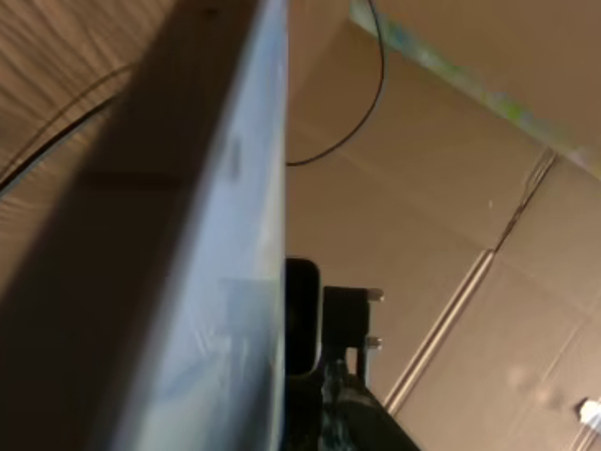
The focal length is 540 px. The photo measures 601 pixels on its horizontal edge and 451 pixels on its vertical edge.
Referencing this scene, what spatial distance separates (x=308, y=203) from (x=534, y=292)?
42.6cm

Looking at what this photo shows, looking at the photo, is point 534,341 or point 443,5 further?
point 534,341

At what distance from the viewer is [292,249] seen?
947mm

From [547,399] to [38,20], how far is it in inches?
39.51

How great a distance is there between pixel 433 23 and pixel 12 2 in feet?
2.606

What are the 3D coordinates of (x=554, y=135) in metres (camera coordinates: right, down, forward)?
(0.451, -0.161, 0.970)

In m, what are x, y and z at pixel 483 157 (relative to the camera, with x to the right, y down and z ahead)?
(0.326, -0.123, 0.972)

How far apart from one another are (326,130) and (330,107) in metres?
0.043

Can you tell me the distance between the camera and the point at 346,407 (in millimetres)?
78

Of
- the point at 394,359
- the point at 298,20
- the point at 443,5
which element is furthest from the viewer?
the point at 394,359

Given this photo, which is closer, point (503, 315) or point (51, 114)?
point (51, 114)

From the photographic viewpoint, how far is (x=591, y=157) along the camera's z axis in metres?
0.970

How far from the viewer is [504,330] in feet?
3.156

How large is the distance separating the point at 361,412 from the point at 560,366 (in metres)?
1.018

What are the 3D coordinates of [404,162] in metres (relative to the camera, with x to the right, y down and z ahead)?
(0.184, -0.114, 0.964)

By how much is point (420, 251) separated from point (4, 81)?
0.829 meters

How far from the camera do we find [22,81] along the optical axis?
8.45 inches

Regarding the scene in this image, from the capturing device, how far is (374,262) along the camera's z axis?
0.954 meters

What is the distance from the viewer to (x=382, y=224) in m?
0.957

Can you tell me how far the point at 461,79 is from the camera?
96.7 cm

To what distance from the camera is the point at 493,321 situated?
961mm

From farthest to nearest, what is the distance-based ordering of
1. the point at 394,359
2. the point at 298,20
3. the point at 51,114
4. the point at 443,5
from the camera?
the point at 394,359 → the point at 443,5 → the point at 298,20 → the point at 51,114

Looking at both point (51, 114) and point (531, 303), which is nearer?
point (51, 114)
